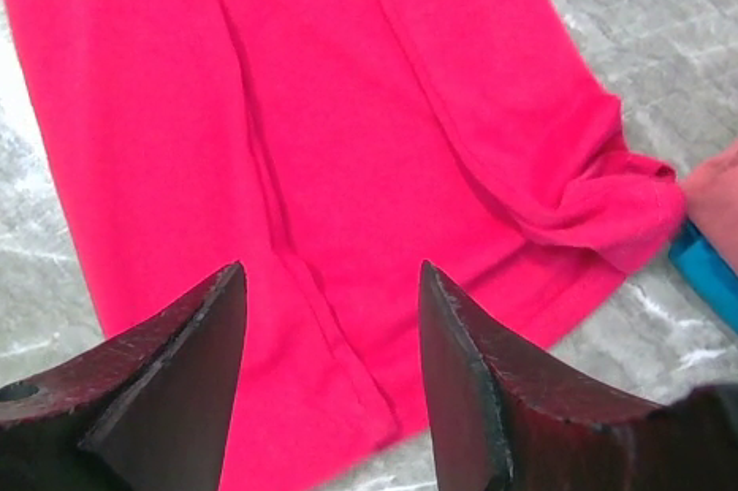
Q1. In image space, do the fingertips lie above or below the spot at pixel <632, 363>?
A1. above

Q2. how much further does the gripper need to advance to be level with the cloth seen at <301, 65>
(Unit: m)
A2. 0.155 m

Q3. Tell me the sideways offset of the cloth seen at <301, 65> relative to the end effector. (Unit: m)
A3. 0.019 m left

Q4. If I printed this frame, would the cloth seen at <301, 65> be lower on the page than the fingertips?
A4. no

